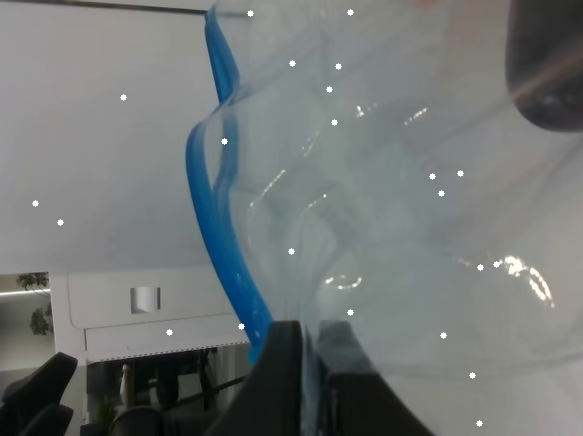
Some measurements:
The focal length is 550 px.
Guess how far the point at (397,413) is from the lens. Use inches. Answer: 3.2 in
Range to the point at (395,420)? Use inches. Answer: 3.2 in
